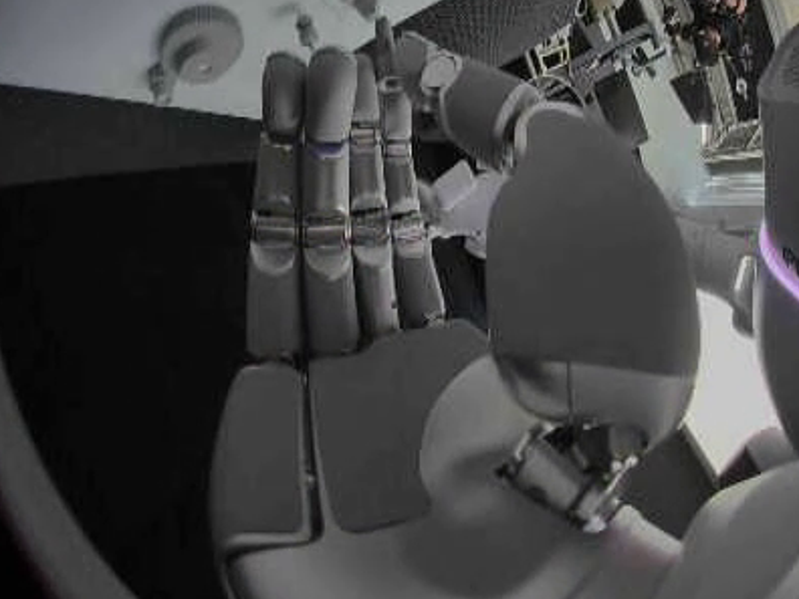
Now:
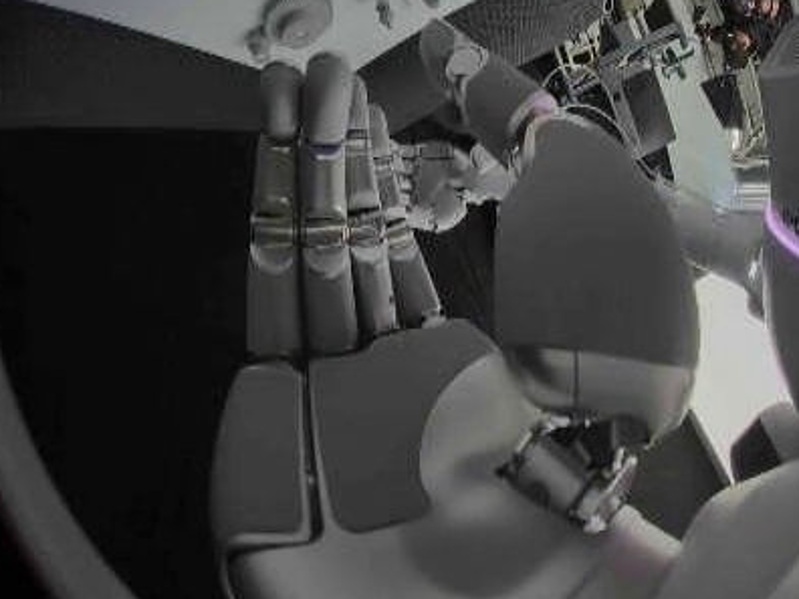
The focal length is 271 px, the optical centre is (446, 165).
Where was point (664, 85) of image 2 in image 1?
[636, 85]
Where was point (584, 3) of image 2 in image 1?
[557, 4]
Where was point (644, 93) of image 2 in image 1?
[616, 95]
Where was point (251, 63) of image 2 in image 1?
[163, 100]
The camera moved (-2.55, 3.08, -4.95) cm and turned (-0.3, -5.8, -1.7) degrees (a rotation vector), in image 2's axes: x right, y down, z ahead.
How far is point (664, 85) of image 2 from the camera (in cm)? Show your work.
Match in image 1: (636, 85)
Lens distortion: too large to triangulate
Depth by eye ~ 251.4 cm
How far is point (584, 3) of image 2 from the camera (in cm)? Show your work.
Match in image 1: (557, 4)
Lens distortion: too large to triangulate
Depth by eye ~ 46.3 cm
